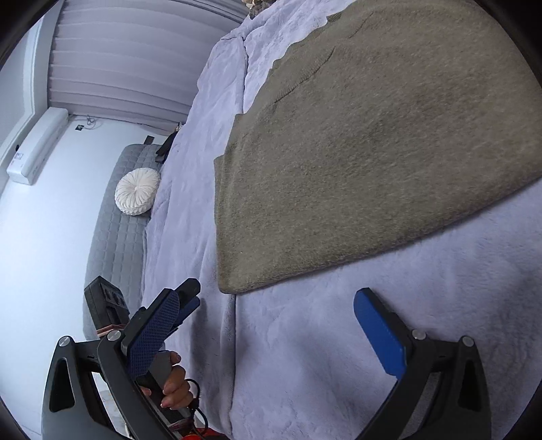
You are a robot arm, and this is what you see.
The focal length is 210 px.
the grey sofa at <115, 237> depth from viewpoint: 1148 mm
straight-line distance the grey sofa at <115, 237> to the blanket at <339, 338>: 1483 mm
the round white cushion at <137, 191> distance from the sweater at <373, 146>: 1465 mm
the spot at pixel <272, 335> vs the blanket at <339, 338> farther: The spot at pixel <272, 335>
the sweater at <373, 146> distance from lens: 115 mm
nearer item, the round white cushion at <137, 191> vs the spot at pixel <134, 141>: The round white cushion at <137, 191>
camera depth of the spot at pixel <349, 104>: 130 mm
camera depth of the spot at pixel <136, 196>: 1200 mm
